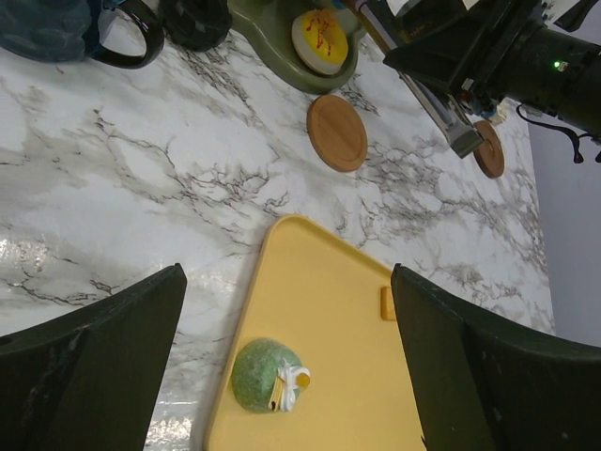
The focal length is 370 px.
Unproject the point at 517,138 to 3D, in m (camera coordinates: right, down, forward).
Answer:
(0.485, -0.206, 0.823)

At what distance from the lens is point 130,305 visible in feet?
0.34

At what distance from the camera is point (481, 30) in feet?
0.97

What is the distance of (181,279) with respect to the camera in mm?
151

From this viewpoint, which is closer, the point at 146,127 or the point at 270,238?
the point at 146,127

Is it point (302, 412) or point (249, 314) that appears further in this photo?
point (302, 412)

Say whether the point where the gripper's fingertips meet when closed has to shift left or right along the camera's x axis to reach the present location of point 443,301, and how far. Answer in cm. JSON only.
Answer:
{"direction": "right", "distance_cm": 4.6}

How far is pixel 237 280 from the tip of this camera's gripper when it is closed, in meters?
0.16

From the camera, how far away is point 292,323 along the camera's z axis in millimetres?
326

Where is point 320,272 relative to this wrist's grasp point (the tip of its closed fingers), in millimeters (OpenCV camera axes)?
(24, 22, 209)

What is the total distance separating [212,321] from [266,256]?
7.2 cm

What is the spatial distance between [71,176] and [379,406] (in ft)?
1.13

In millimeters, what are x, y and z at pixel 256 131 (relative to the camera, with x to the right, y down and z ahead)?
(-43, -93, 346)

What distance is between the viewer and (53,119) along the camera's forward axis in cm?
23.9

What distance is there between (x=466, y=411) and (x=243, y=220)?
25.5 centimetres

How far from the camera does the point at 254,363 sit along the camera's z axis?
0.27 metres

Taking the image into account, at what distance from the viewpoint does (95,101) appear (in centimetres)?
25.9

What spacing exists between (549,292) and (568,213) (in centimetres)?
18.3

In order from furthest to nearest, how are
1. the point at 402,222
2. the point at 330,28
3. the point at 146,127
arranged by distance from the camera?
1. the point at 402,222
2. the point at 330,28
3. the point at 146,127

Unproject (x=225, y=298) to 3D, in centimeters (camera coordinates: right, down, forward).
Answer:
(-6.1, 5.4, 29.3)

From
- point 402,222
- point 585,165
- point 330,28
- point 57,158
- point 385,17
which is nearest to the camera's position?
point 57,158

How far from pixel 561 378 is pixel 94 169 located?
274 millimetres

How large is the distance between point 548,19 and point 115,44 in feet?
1.19

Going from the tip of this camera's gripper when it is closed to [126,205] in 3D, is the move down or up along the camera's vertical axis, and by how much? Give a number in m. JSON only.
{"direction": "up", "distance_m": 0.036}

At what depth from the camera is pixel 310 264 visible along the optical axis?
0.35 m

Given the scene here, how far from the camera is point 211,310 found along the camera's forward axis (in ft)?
0.93

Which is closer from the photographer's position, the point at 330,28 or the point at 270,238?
the point at 270,238
